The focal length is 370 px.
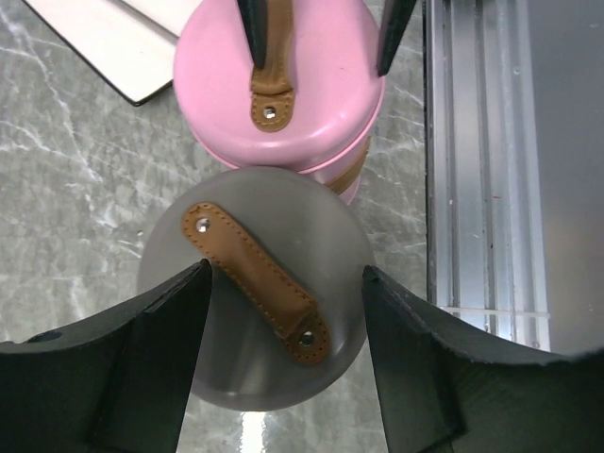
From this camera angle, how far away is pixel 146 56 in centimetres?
35.8

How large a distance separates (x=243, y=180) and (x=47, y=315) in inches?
10.94

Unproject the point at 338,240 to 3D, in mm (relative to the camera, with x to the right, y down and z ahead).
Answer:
(16, 5, 156)

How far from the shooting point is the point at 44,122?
0.370m

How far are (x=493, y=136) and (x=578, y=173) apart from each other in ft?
0.250

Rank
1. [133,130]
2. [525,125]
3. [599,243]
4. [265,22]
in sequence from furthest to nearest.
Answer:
[133,130] > [525,125] > [599,243] > [265,22]

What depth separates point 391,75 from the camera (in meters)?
0.348

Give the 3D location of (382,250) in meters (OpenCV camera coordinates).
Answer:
(0.070, 0.018, 0.315)

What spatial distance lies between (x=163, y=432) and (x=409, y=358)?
0.071 meters

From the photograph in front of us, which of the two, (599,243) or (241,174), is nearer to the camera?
(241,174)

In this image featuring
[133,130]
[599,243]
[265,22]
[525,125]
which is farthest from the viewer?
[133,130]

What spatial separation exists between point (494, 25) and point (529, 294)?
253mm

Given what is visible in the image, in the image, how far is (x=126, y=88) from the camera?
344 mm

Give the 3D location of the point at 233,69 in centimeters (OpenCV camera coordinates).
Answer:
(-3.2, -7.7, 17.7)

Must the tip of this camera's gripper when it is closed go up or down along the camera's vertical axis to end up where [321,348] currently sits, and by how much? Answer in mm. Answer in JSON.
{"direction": "down", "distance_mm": 30}

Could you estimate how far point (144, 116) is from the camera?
361 mm

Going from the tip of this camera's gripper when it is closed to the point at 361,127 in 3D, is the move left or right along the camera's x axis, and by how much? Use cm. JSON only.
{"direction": "right", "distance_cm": 3.6}

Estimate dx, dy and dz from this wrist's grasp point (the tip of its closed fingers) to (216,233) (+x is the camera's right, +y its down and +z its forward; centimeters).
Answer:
(-3.0, -1.6, 0.6)

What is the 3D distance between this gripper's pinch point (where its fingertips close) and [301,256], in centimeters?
1.0

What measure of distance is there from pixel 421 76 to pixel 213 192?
268mm

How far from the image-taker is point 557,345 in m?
0.286

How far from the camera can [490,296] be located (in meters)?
0.299

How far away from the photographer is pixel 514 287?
0.979ft

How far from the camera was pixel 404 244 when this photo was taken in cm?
31.5

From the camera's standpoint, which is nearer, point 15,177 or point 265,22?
point 265,22

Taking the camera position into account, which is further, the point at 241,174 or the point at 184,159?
the point at 184,159

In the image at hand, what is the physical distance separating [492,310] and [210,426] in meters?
0.247
